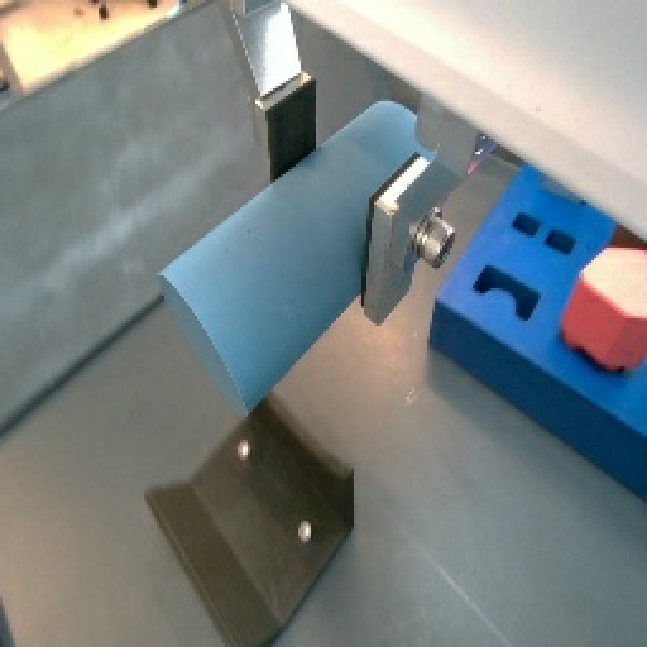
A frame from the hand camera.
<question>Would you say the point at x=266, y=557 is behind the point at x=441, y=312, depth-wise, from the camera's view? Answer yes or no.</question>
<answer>no</answer>
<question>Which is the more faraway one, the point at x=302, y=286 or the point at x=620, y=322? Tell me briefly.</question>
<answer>Probably the point at x=620, y=322.</answer>
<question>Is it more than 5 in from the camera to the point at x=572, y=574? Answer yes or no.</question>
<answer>yes</answer>
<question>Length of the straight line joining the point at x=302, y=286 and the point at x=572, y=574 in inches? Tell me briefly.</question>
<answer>About 11.2 in apart.</answer>
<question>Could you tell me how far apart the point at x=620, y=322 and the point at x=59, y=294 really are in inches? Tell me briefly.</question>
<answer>Straight line: 19.4 in.</answer>
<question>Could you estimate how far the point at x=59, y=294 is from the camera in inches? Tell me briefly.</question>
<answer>Approximately 15.9 in.</answer>
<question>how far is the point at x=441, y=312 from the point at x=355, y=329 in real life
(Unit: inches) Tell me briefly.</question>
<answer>About 3.5 in, straight-line.</answer>
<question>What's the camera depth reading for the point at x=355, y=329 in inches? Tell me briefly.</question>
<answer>Somewhere near 16.0 in.</answer>
